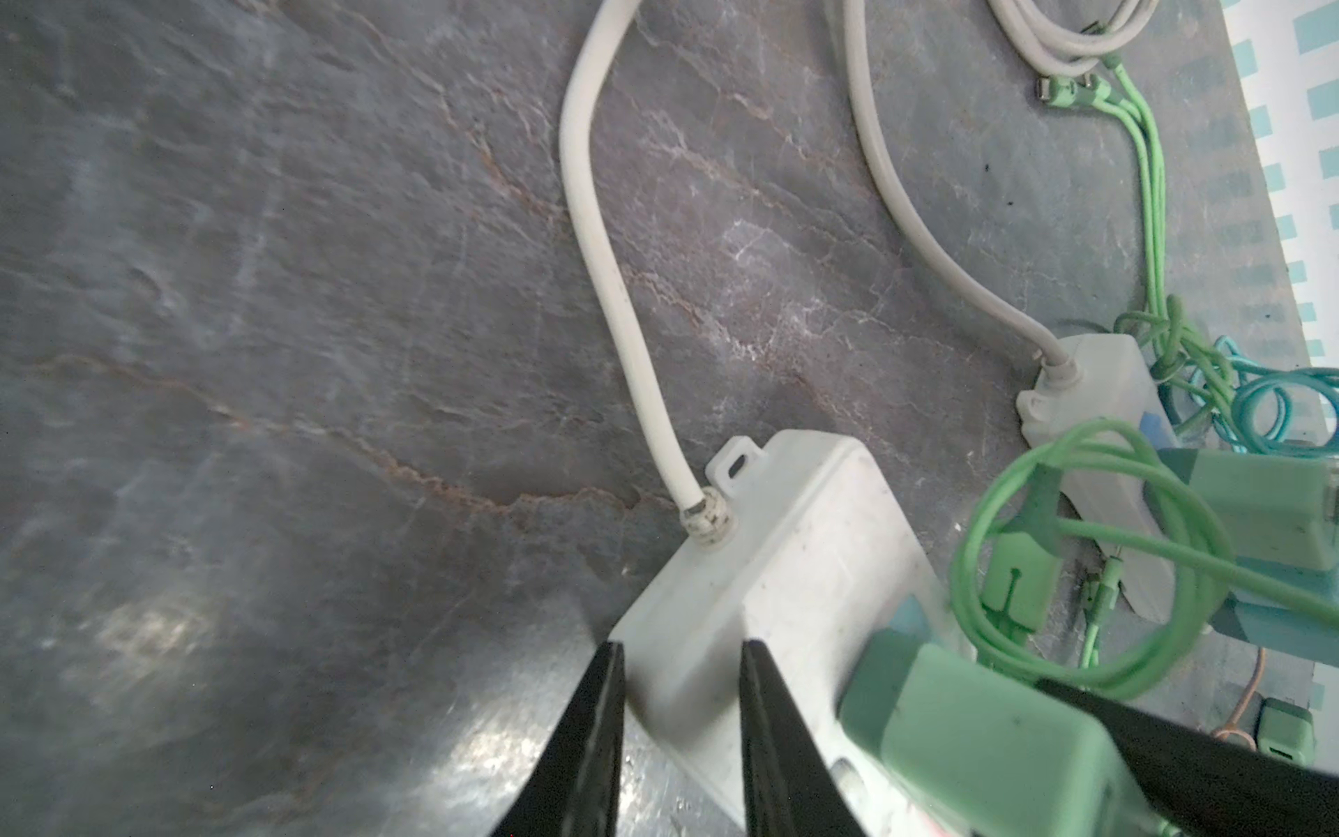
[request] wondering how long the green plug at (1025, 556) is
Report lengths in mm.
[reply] 43
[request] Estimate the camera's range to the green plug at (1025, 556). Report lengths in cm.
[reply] 12.3
